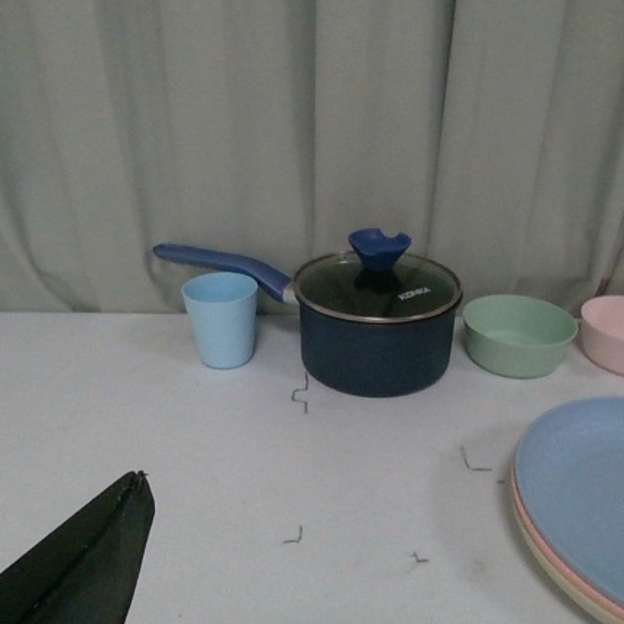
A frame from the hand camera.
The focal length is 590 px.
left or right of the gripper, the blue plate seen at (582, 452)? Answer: right
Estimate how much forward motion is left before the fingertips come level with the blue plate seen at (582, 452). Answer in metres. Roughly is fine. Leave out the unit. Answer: 0.30
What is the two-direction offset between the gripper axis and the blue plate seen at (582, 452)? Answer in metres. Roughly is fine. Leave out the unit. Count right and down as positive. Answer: (0.21, 0.24)
